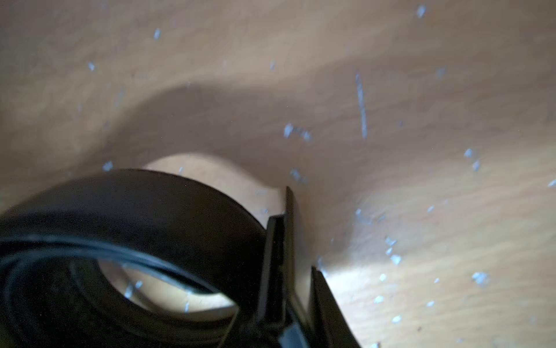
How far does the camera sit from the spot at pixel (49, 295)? 0.110 meters
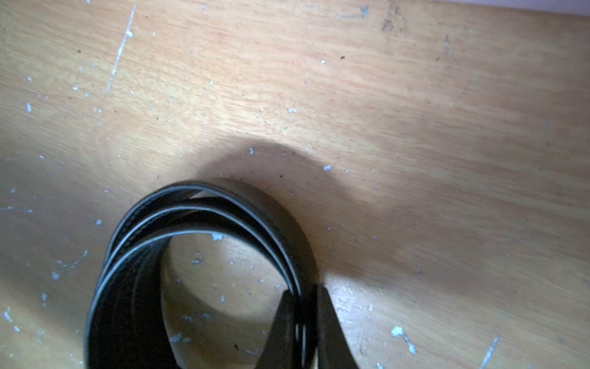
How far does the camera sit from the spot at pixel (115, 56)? 0.142 meters
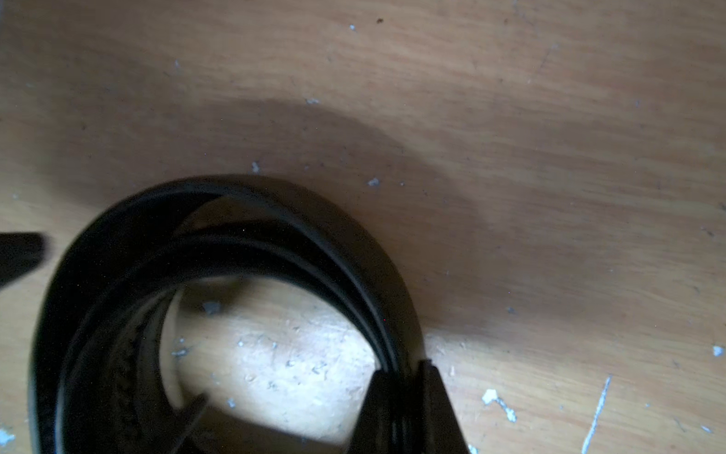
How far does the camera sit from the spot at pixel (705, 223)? 0.101 meters
